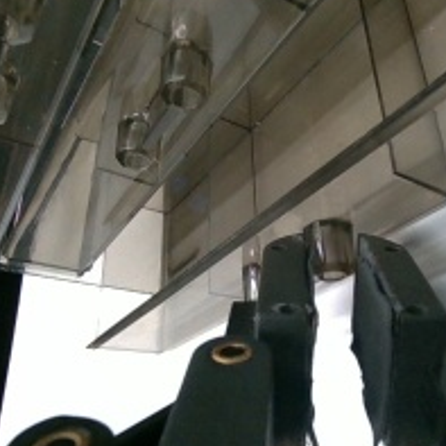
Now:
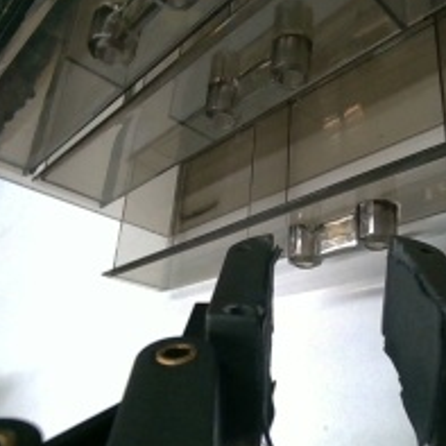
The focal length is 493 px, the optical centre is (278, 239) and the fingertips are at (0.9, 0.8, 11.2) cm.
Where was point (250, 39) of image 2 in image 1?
[149, 67]
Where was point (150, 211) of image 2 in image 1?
[133, 271]
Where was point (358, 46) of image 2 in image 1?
[266, 43]
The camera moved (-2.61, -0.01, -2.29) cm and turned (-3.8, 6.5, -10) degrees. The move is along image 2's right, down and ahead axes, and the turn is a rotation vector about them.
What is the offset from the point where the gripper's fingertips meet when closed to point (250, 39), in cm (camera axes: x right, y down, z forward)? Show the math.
Match in image 1: (149, 67)
Lens distortion: small
Without the rotation = (149, 67) rotated by (3.8, -6.5, 10) degrees = (120, -3)
Disparity in x = 120 - 250 = -130 px
Pixels from centre = 120 - 278 = -158 px
Depth = (focal length * move right - pixels from centre * move ahead) / disparity = (493 * (-2.61) - (-158) * (-2.29)) / (-130) = (-1286.73 - 361.82) / (-130) = -1648.55 / (-130) = 12.7 cm
Right of the camera = (x - centre x) * depth / focal length = (250 - 278) * 12.7 / 493 = -0.7 cm
Down from the camera = (y - centre y) * depth / focal length = (39 - 239) * 12.7 / 493 = -5.2 cm
Offset = (right, down, depth) - fingertips = (-0.7, -5.2, 12.7) - (0.9, 0.8, 11.2) = (-1.6, -6.0, 1.5) cm
If I closed now, would that point be between the fingertips? no
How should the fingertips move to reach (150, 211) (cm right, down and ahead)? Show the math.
Match in image 1: (133, 271)
Lens distortion: small
Without the rotation = (133, 271) rotated by (3.8, -6.5, 10) degrees = (70, 207)
Disparity in x = 70 - 150 = -80 px
Pixels from centre = 70 - 278 = -208 px
Depth = (focal length * move right - pixels from centre * move ahead) / disparity = (493 * (-2.61) - (-208) * (-2.29)) / (-80) = (-1286.73 - 476.32) / (-80) = -1763.05 / (-80) = 22.0 cm
Right of the camera = (x - centre x) * depth / focal length = (150 - 278) * 22.0 / 493 = -5.7 cm
Down from the camera = (y - centre y) * depth / focal length = (211 - 239) * 22.0 / 493 = -1.2 cm
Offset = (right, down, depth) - fingertips = (-5.7, -1.2, 22.0) - (0.9, 0.8, 11.2) = (-6.6, -2.0, 10.8) cm
If I closed now, would that point be between the fingertips? no
